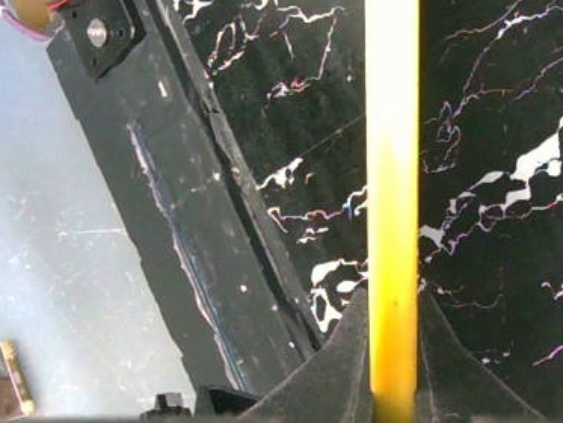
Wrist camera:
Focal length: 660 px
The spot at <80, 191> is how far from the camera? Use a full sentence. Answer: In this image, the depth of the spot at <80, 191> is roughly 57.5 centimeters.
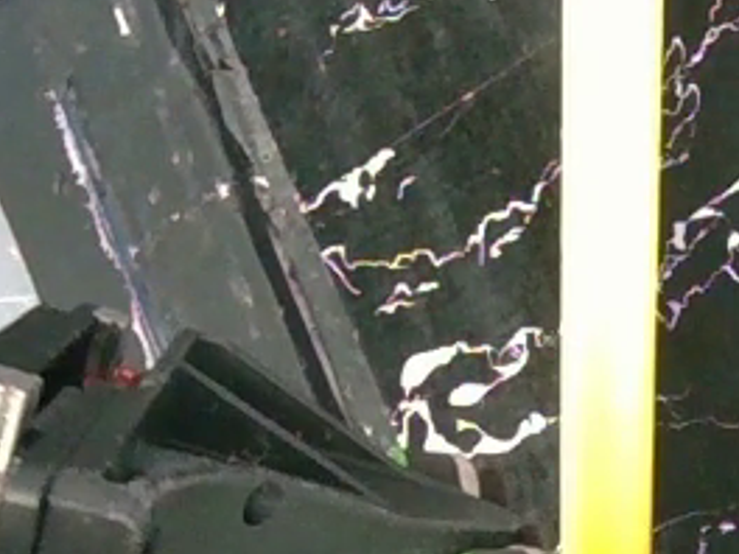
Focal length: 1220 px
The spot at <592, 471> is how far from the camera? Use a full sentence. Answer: In this image, the depth of the spot at <592, 471> is roughly 8.2 centimeters.
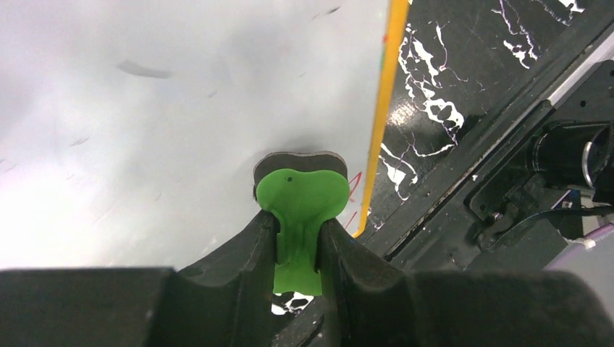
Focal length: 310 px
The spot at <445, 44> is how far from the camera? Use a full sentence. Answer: In this image, the depth of the spot at <445, 44> is roughly 29.4 centimeters.
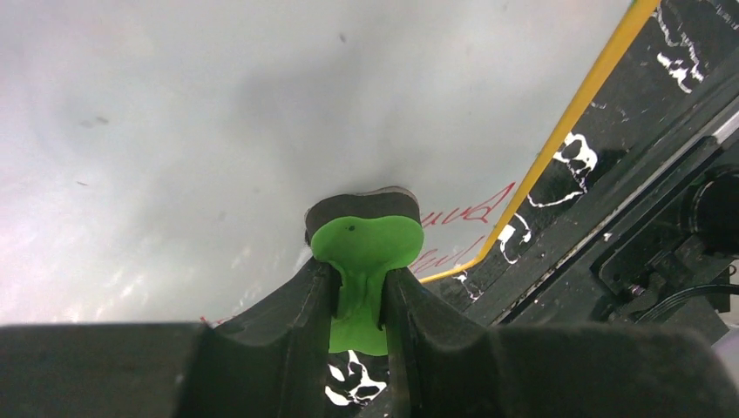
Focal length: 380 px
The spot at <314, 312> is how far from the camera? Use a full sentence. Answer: In this image, the depth of the spot at <314, 312> is roughly 8.5 centimeters.
